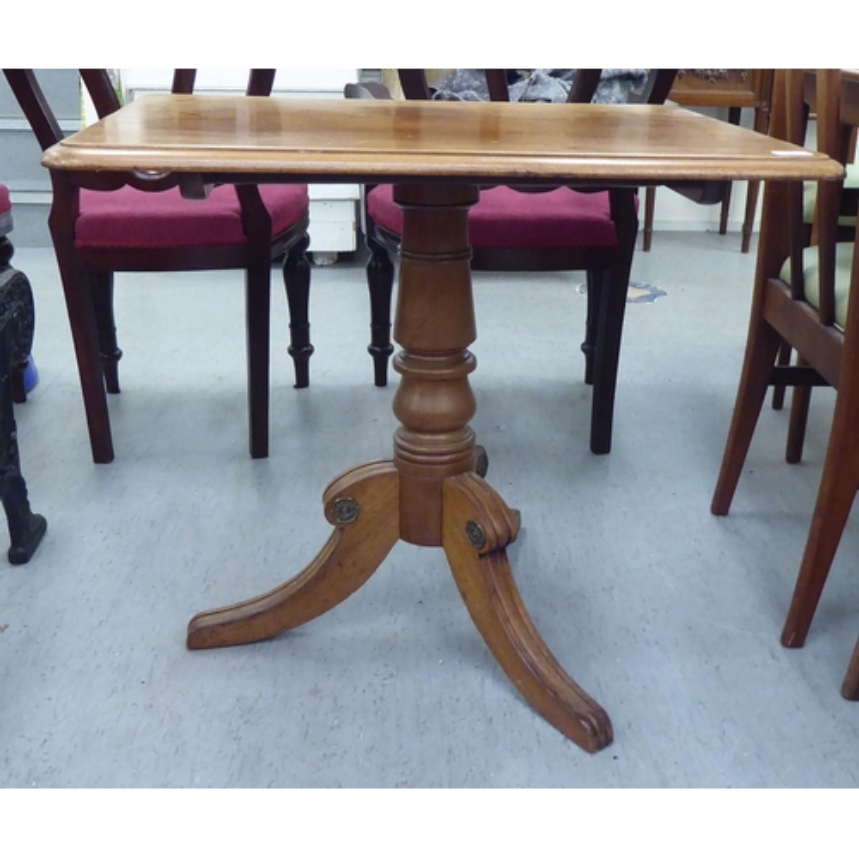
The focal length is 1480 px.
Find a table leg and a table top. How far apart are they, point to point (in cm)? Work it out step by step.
Table leg: pixel (425, 485), depth ≈ 185.9 cm
Table top: pixel (428, 143), depth ≈ 157.9 cm
Offset across the image ≈ 37.6 cm
Depth offset = 185.9 - 157.9 = 28.0 cm
Total distance = √(offset across the image² + depth offset²) = √(37.6² + 28.0²) = 46.9 cm
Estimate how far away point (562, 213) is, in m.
2.337
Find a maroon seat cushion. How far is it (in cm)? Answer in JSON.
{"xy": [521, 219], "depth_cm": 232.9}
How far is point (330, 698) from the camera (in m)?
1.851
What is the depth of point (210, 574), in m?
2.115
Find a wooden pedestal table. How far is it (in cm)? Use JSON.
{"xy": [421, 323], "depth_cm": 180.6}
